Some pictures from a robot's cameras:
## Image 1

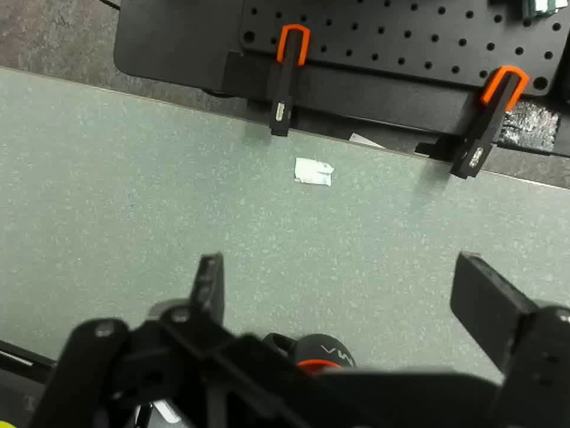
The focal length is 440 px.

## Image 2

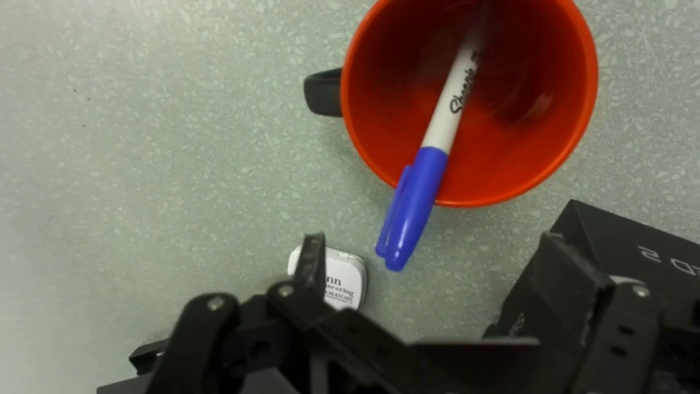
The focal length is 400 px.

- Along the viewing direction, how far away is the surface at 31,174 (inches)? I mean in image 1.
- 20.4 inches
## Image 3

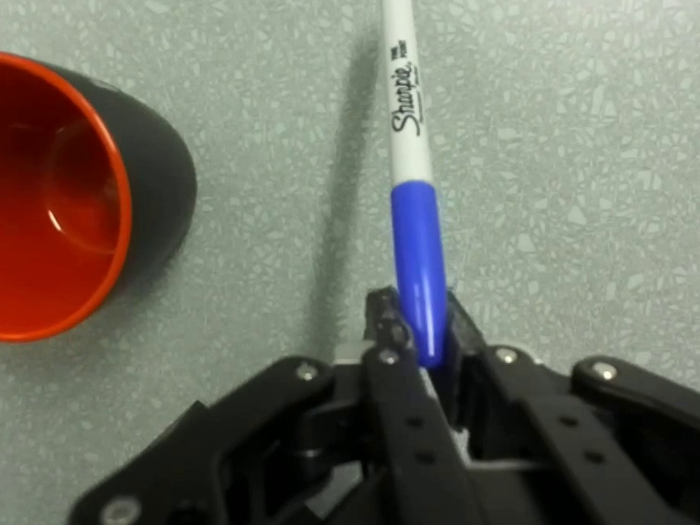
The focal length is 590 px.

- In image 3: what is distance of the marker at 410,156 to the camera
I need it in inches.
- 7.0 inches
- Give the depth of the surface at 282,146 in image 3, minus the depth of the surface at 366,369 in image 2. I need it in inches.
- 6.5 inches
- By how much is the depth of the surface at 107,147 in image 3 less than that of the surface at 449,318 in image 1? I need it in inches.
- 12.9 inches
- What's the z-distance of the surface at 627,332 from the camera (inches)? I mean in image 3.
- 9.7 inches
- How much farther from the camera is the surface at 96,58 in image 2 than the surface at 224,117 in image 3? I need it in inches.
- 2.1 inches
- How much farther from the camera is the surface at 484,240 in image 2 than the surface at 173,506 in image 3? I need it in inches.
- 7.1 inches
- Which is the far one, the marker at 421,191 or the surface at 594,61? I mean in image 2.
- the marker at 421,191
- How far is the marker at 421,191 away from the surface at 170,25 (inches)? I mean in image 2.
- 8.5 inches
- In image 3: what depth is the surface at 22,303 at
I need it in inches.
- 7.7 inches
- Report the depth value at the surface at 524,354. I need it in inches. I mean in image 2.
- 3.6 inches
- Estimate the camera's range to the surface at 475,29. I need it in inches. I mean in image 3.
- 9.0 inches
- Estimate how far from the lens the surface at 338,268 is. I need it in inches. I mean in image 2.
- 11.6 inches
